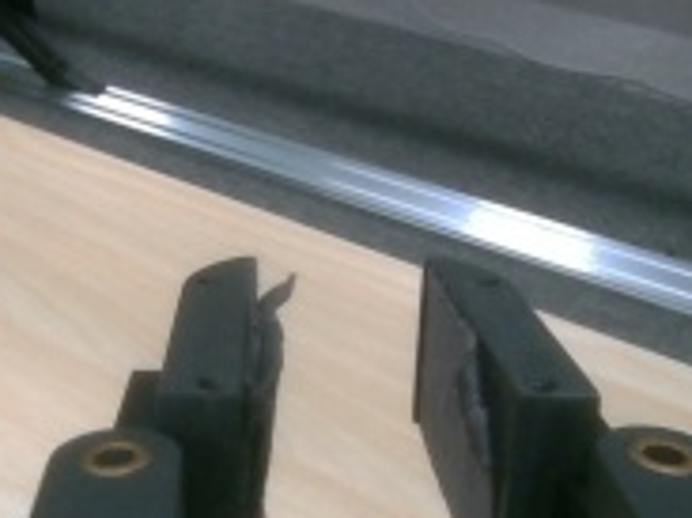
the surface at 17,17 distance from lens: 1.38 m
which nearer the surface at 485,130 vs the surface at 100,364: The surface at 100,364
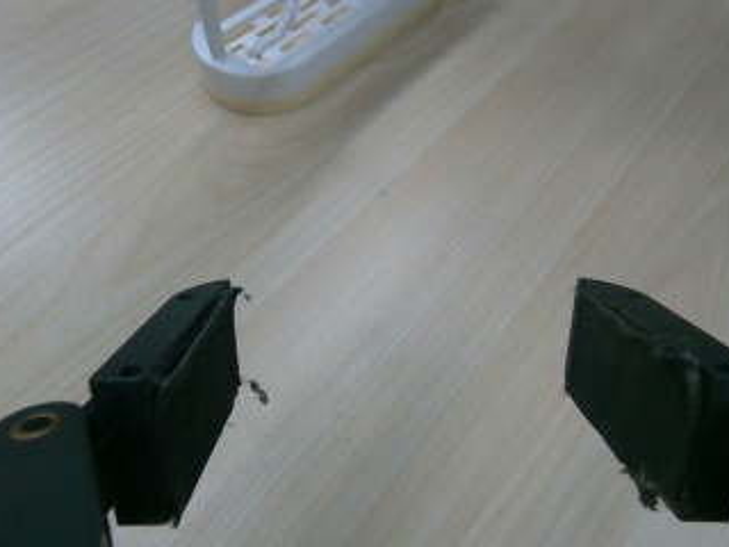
the surface at 392,347 distance from lens: 0.19 m
which nearer the surface at 137,456 vs the surface at 502,523: The surface at 137,456
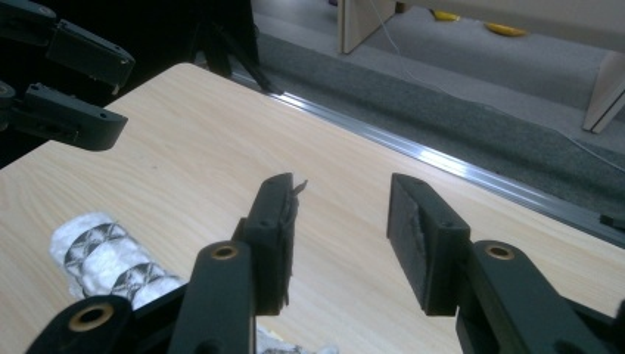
the surface at 80,102 distance from lens: 0.16 m
which nearer the surface at 335,292 vs the surface at 106,81: The surface at 106,81
